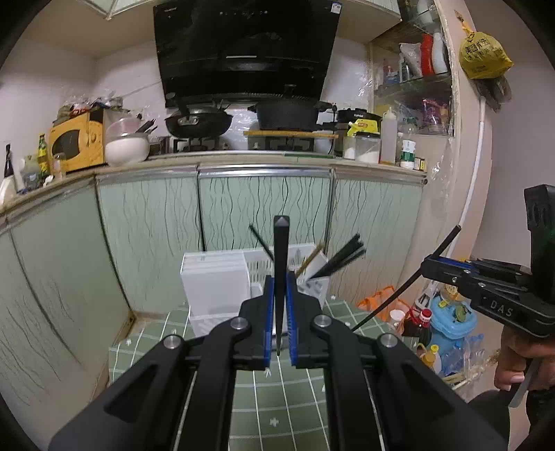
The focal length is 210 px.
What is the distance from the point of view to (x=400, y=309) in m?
0.74

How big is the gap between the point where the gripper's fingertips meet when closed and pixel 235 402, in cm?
28.5

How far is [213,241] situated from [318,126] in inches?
26.12

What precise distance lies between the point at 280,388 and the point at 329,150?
119.3 cm

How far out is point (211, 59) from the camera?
783mm

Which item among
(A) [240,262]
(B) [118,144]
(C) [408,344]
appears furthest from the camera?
(B) [118,144]

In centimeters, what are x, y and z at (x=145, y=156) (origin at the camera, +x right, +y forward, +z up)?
(-49.6, 65.8, 27.9)

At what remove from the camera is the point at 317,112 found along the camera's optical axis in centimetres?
85.2

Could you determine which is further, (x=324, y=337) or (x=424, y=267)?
(x=424, y=267)

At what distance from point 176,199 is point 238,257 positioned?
1.475 feet

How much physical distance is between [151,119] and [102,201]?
2.268 feet

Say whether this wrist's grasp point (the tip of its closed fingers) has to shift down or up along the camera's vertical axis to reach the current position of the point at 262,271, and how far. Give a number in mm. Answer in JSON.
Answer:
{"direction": "down", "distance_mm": 42}

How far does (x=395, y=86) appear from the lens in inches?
32.93

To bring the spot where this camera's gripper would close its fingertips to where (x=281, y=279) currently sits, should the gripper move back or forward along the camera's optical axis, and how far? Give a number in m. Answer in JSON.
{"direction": "back", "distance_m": 0.026}

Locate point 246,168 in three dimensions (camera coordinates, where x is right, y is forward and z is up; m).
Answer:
(-0.098, 0.658, 0.197)

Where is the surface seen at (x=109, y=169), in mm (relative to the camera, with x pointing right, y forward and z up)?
(-620, 584, 224)

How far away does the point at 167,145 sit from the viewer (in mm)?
980

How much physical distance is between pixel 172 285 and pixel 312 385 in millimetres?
702

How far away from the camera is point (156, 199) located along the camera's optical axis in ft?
2.15

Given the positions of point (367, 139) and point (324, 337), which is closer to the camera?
point (324, 337)

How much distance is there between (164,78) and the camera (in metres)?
0.81

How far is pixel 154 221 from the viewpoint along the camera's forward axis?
68.3cm

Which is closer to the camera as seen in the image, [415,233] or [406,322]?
[406,322]

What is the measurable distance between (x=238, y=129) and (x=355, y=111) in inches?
25.83

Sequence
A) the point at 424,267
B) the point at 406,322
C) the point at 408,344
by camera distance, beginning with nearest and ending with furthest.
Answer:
the point at 424,267
the point at 408,344
the point at 406,322

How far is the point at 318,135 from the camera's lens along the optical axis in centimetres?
80.0

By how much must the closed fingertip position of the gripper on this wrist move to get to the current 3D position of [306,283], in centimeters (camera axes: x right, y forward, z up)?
(4.6, 20.3, -5.1)
